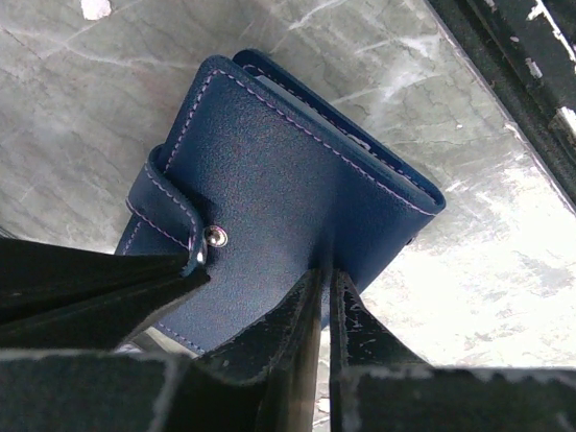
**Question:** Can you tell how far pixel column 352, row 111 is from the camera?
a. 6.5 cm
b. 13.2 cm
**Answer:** b.

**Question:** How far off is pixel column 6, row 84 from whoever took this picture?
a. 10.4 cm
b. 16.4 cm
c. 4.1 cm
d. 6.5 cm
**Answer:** b.

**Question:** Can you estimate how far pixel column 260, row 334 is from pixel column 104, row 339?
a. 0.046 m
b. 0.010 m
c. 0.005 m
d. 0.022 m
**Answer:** a.

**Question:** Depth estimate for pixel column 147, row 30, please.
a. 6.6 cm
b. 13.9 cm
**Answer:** b.

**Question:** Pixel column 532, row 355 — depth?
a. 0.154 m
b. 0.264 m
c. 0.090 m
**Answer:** a.

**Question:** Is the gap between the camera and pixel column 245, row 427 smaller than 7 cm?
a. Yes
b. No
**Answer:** a.

